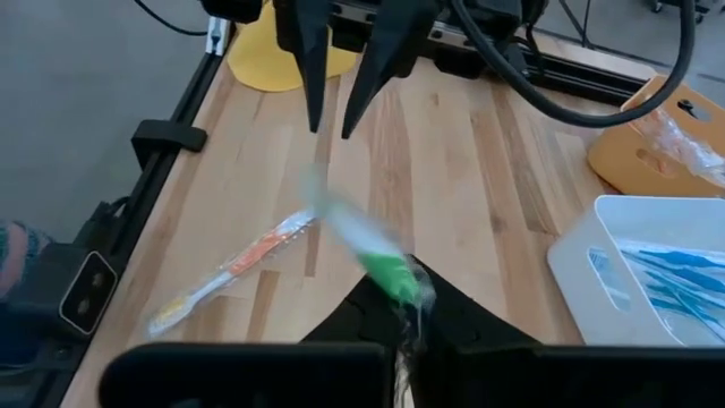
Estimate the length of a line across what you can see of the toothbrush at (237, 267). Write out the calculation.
Physical size ≈ 15.6 cm
Edge pixels: (147, 331), (312, 214)
Size in pixels = √((312 − 147)² + (331 − 214)²) = 202 px
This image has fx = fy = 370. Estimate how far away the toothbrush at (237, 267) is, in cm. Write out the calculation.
Depth = focal length × physical size ÷ size in pixels = 370 × 15.6 ÷ 202 = 28.6 cm
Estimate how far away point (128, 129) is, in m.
1.388
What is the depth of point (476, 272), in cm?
35.0
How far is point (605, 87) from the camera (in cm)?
60.6
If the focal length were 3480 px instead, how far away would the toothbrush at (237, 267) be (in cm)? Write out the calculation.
Depth = focal length × physical size ÷ size in pixels = 3480 × 15.6 ÷ 202 = 268.8 cm
